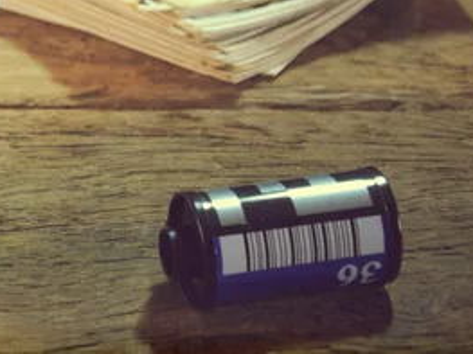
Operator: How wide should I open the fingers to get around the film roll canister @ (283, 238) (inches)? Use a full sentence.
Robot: The width across the film roll canister @ (283, 238) works out to 0.9in.
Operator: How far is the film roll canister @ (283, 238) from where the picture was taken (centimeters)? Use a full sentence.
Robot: The film roll canister @ (283, 238) appears at a camera distance of 36.8cm.
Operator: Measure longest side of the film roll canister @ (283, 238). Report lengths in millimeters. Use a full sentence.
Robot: At full length, the film roll canister @ (283, 238) measures close to 46mm.
